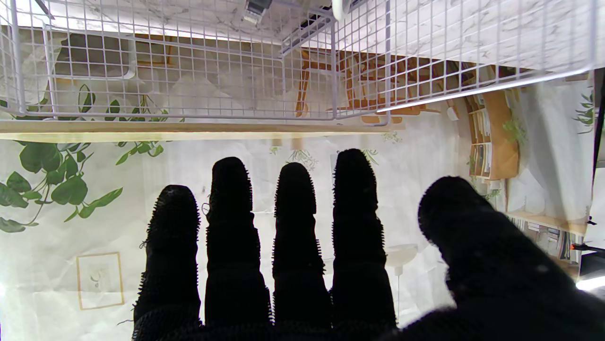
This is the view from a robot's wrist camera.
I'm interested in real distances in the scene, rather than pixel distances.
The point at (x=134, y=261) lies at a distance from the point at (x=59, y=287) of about 16.2 cm.
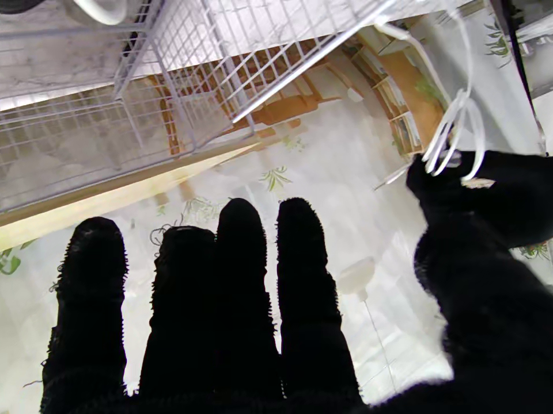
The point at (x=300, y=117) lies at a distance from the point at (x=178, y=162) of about 65.9 cm.
